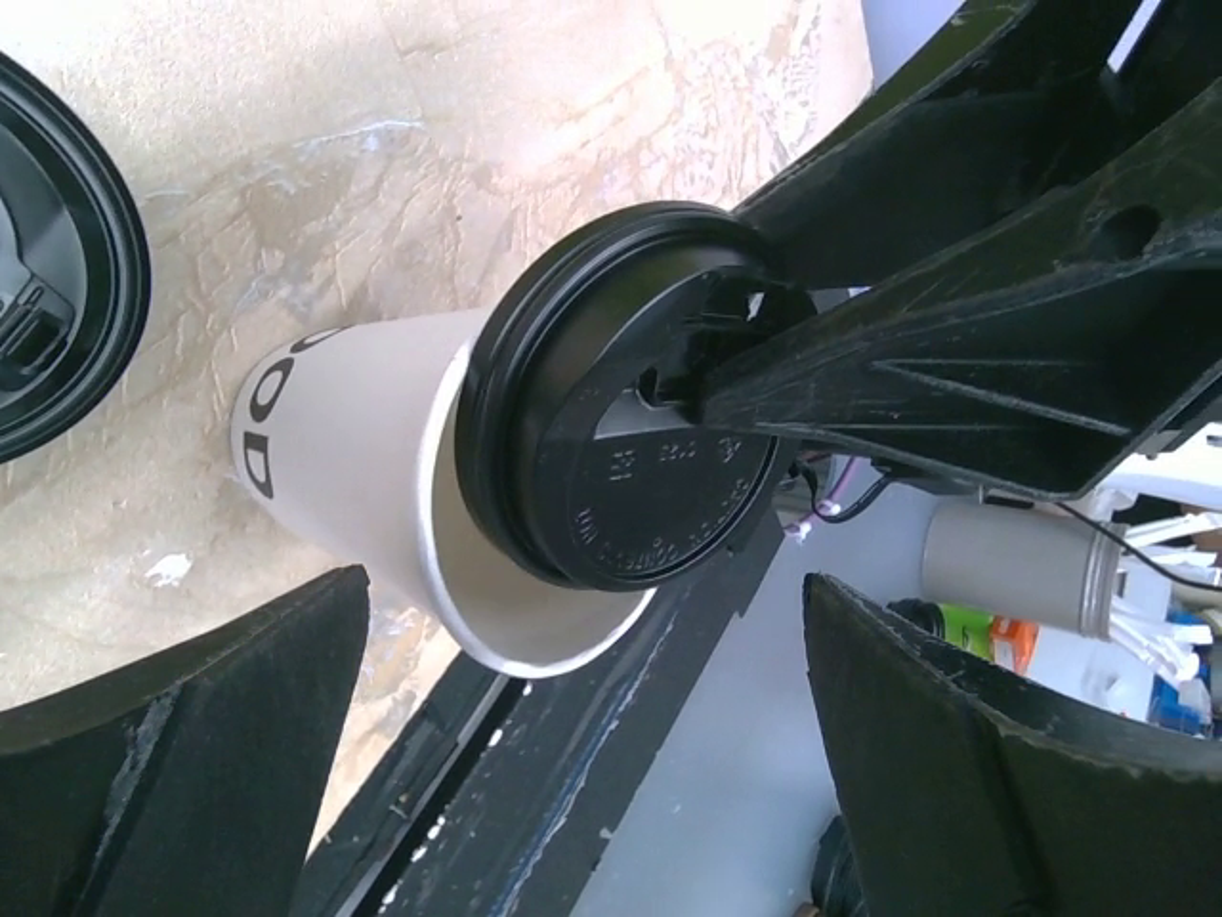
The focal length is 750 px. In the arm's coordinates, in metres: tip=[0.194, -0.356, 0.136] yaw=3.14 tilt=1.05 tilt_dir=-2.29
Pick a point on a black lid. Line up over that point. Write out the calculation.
Black lid: at (73, 249)
Going straight down, the gripper lands at: (553, 579)
Error right in the image ≈ -0.051 m
Error up in the image ≈ 0.070 m
Image right, in the arm's axes = (cos(yaw), sin(yaw)) = (cos(3.14), sin(3.14)) = (-1.000, 0.002)
Image up, in the arm's axes = (-sin(yaw), cos(yaw)) = (-0.002, -1.000)
Move = error right · image right + error up · image up = -0.051 · (-1.000, 0.002) + 0.070 · (-0.002, -1.000) = (0.051, -0.070) m
Target = tip + move = (0.194, -0.356) + (0.051, -0.070) = (0.245, -0.426) m
Length of the move = √(0.051² + (-0.070)²) = 0.087 m
Lined up before moving (within 0.02 m)? 0.087 ≥ 0.02, so no
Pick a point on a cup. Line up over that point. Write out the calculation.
Cup: at (346, 415)
Going straight down, the gripper lands at: (553, 579)
Error right in the image ≈ -0.021 m
Error up in the image ≈ 0.032 m
Image right, in the arm's axes = (cos(yaw), sin(yaw)) = (cos(3.14), sin(3.14)) = (-1.000, 0.002)
Image up, in the arm's axes = (-sin(yaw), cos(yaw)) = (-0.002, -1.000)
Move = error right · image right + error up · image up = -0.021 · (-1.000, 0.002) + 0.032 · (-0.002, -1.000) = (0.021, -0.032) m
Target = tip + move = (0.194, -0.356) + (0.021, -0.032) = (0.215, -0.388) m
Length of the move = √(0.021² + (-0.032)²) = 0.038 m
Lined up before moving (within 0.02 m)? 0.038 ≥ 0.02, so no
